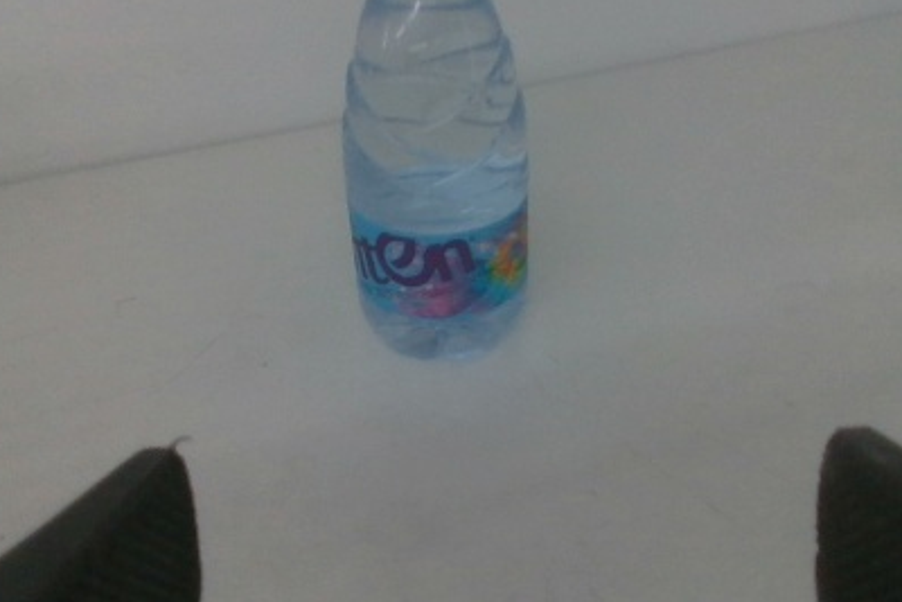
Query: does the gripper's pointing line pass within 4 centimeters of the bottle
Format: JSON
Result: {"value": true}
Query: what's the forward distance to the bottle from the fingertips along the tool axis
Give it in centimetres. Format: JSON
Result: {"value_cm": 22.0}
